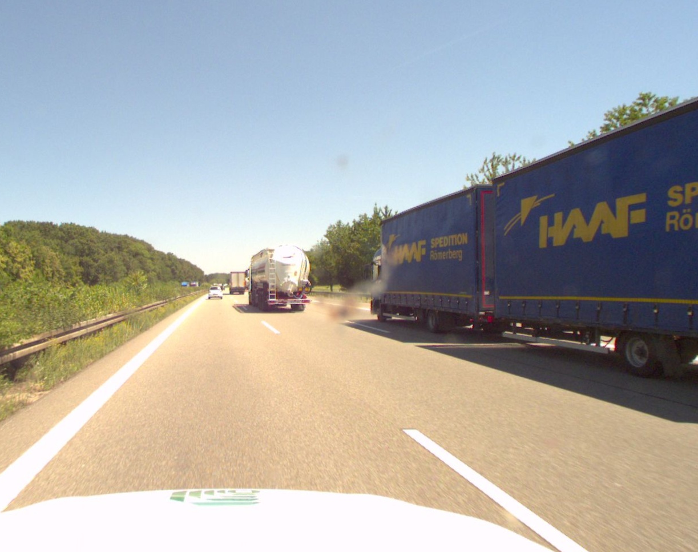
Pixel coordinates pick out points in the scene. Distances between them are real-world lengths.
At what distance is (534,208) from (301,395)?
7298 mm

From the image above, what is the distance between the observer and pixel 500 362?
11538mm

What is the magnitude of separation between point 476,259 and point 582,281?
4023 mm

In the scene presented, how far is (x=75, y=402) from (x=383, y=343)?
30.0 ft

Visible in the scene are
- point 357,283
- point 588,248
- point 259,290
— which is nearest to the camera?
point 588,248

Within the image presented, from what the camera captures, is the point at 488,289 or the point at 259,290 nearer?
the point at 488,289

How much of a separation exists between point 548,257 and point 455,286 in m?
4.20

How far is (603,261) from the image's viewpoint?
35.5ft

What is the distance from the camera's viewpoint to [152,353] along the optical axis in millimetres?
11957

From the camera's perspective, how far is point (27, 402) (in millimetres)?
6523

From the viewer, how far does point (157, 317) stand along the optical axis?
75.3 feet

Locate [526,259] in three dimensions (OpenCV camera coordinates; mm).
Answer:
(3611, -349, 13451)

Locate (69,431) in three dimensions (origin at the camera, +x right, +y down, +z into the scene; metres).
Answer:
(-2.90, 1.62, 5.23)

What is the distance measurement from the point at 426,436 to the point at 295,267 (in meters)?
24.3

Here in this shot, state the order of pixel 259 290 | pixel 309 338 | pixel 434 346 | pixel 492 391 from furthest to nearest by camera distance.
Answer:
pixel 259 290
pixel 309 338
pixel 434 346
pixel 492 391

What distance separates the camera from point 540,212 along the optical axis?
41.2ft

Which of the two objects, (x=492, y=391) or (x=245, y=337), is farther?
(x=245, y=337)

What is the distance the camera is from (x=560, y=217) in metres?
12.0

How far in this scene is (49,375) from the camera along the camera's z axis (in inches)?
298

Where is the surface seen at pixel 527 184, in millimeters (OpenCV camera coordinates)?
(3508, -1892, 12992)

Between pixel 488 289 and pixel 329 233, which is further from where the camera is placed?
pixel 329 233

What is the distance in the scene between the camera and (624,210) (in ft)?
33.9

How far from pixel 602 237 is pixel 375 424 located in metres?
6.42
